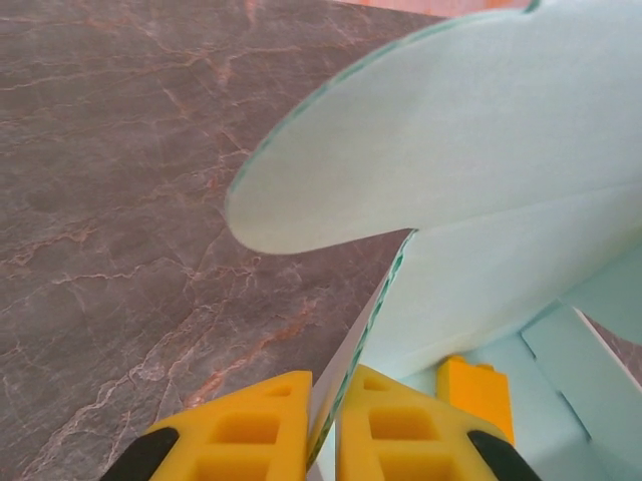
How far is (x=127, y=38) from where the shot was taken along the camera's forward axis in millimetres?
233

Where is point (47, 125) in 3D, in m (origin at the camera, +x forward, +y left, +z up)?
(0.194, 0.134, 0.058)

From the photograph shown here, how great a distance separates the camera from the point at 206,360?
7.03 inches

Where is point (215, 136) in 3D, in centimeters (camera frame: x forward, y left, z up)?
(22.8, 5.8, 6.1)

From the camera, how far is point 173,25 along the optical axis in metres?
0.251

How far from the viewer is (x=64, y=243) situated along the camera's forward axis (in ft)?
0.577

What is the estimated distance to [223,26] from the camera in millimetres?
266

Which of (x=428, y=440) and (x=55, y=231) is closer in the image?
(x=428, y=440)

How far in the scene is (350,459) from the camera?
57 mm

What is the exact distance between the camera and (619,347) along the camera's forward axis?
0.283 metres

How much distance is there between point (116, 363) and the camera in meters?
0.165

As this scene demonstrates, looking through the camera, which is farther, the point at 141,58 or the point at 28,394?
the point at 141,58

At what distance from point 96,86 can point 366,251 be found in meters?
0.176

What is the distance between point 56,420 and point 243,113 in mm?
183

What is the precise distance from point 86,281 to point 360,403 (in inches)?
5.88

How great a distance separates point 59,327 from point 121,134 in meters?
0.102

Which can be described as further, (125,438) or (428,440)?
(125,438)
